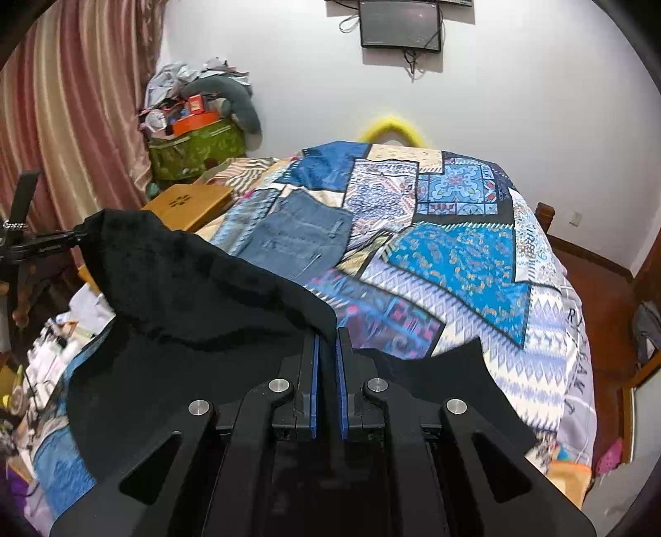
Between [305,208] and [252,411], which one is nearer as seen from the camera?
[252,411]

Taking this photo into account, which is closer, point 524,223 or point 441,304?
point 441,304

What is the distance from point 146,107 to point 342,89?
4.453 feet

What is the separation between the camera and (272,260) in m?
0.464

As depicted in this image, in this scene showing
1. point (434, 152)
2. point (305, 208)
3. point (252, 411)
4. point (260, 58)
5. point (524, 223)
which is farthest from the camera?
point (260, 58)

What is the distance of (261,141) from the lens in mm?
1543

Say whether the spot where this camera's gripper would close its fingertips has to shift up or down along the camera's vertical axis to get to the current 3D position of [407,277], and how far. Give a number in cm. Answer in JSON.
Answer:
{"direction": "up", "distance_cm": 3.2}

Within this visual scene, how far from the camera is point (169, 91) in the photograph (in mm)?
1182

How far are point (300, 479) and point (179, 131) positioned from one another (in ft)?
5.309

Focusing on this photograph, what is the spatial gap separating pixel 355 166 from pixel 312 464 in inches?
25.12

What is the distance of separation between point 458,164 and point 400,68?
86.5 cm

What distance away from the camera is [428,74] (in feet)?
2.953

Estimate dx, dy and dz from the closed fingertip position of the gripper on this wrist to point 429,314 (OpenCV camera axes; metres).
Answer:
(0.124, 0.010, 0.153)

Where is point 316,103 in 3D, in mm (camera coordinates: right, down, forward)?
(-40, -983, 1235)

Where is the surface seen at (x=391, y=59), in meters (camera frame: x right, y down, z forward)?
(0.339, -1.082, 0.910)

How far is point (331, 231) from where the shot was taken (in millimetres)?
496

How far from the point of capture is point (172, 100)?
1.225m

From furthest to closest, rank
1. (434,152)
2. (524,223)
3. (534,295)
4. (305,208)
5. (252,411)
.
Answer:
1. (434,152)
2. (305,208)
3. (524,223)
4. (534,295)
5. (252,411)

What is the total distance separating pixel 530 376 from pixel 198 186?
1016 millimetres

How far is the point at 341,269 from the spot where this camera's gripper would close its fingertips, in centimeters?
20.3

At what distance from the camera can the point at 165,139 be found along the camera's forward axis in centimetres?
119.0

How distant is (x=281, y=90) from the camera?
4.040 feet

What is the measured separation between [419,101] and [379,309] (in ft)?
4.149

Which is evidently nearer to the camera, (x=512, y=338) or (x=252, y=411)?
(x=252, y=411)

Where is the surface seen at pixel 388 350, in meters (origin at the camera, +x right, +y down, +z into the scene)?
(0.071, 0.084, 0.266)

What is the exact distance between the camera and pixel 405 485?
0.039m

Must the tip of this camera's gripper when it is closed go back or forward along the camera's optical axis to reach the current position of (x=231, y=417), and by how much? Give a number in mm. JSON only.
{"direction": "back", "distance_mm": 65}
